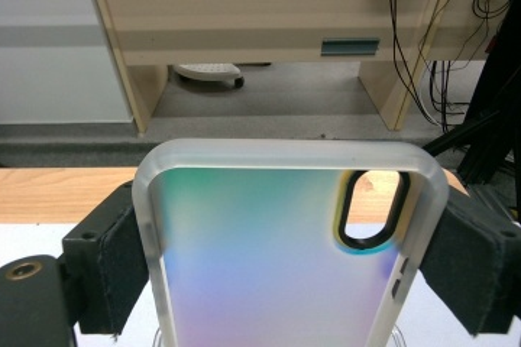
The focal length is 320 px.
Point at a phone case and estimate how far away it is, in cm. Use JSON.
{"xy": [267, 281], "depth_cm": 8.6}
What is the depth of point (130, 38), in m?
1.196
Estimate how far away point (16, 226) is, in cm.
26.8
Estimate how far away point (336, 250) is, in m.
0.080
